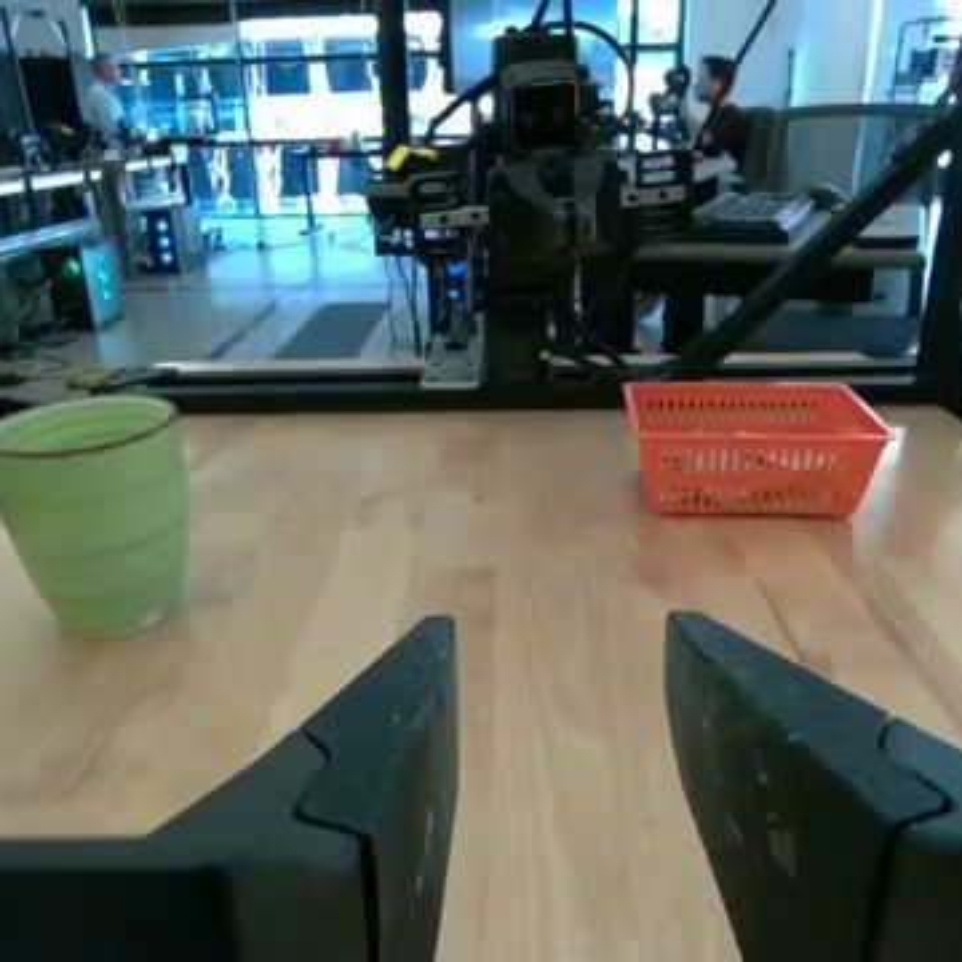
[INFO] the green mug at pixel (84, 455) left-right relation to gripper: Left.
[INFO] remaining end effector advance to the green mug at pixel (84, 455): 26.2 cm.
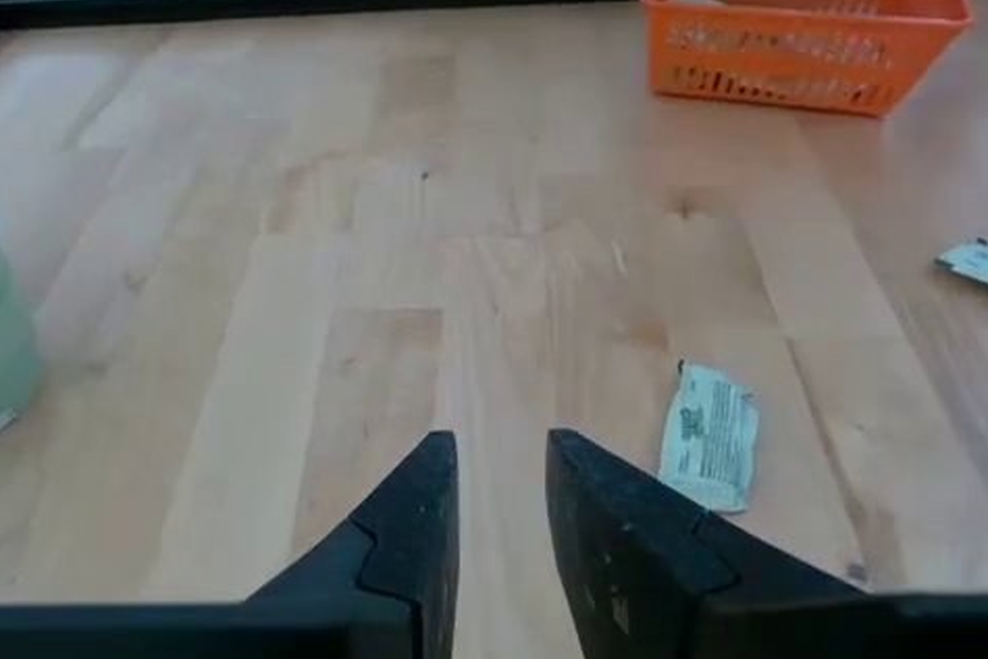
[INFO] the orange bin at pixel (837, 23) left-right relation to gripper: Right.
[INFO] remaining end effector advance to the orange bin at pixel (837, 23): 25.7 cm.
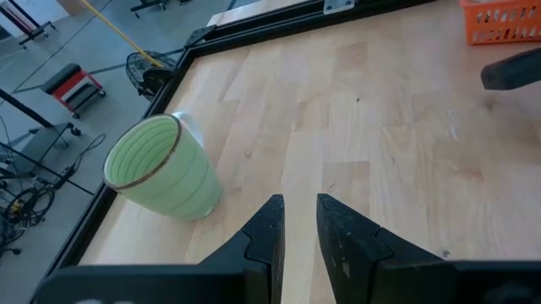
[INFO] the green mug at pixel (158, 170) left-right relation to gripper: Left.
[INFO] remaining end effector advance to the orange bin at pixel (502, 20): 22.2 cm.
